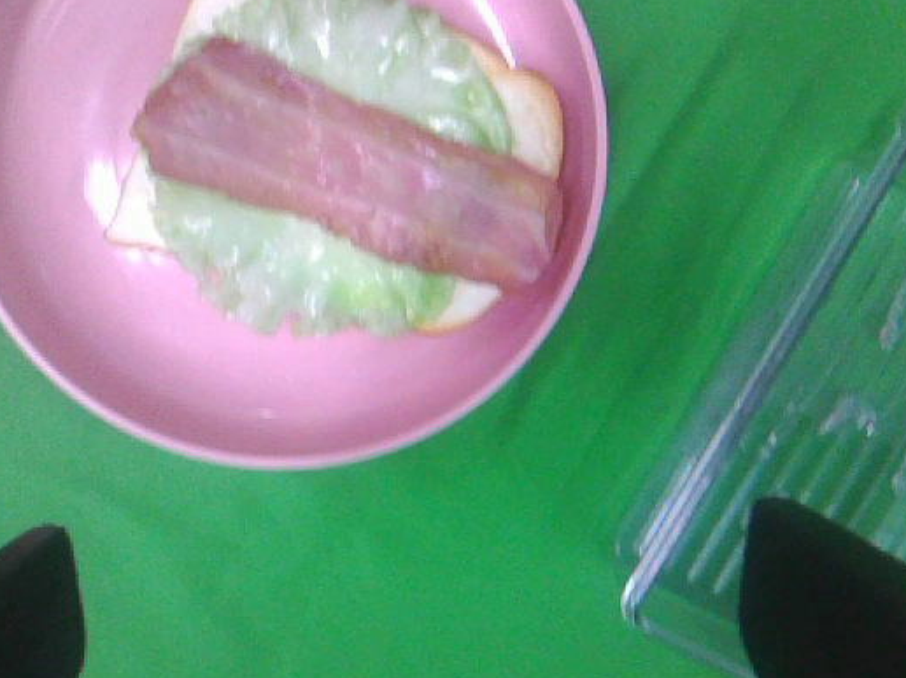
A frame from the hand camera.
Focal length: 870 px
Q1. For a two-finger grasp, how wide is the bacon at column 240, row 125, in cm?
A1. ~4.0 centimeters.

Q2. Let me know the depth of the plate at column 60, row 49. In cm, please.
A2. ~28.6 centimeters.

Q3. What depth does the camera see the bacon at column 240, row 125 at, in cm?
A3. ~27.3 centimeters.

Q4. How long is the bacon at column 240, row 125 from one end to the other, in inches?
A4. ~5.3 inches.

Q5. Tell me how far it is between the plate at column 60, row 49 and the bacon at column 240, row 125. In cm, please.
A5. ~6.7 centimeters.

